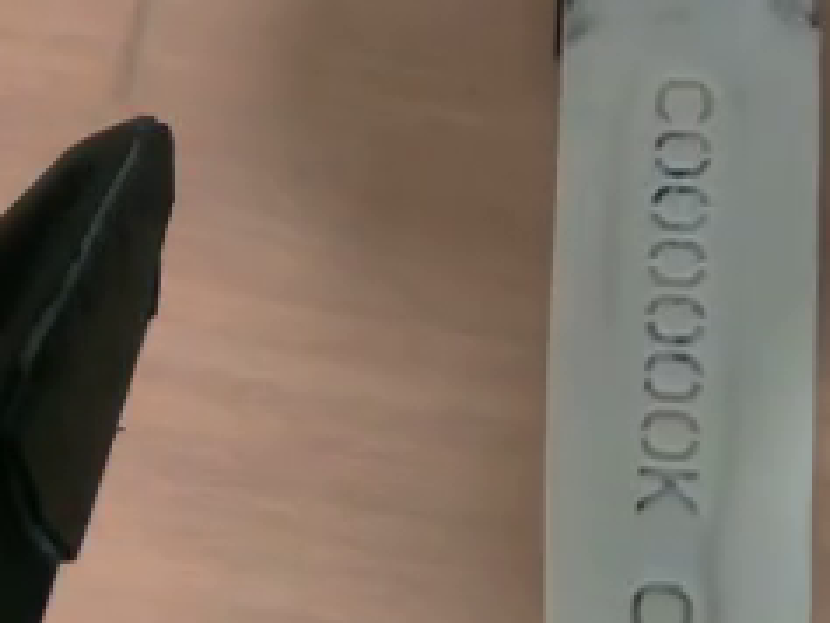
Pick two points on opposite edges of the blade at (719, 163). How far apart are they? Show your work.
True size ~ 4.5 cm
Edges: (559, 159), (821, 166)
Apparent size = sqrt((821 - 559)**2 + (166 - 159)**2) = 262 px
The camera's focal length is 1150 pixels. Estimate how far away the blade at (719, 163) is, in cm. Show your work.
Depth = focal length * true size / apparent size = 1150 * 4.5 / 262 = 19.8 cm
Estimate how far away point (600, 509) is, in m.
0.19
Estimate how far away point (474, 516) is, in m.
0.20
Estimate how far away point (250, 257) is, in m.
0.22
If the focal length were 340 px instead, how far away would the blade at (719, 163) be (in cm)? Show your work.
Depth = focal length * true size / apparent size = 340 * 4.5 / 262 = 5.8 cm
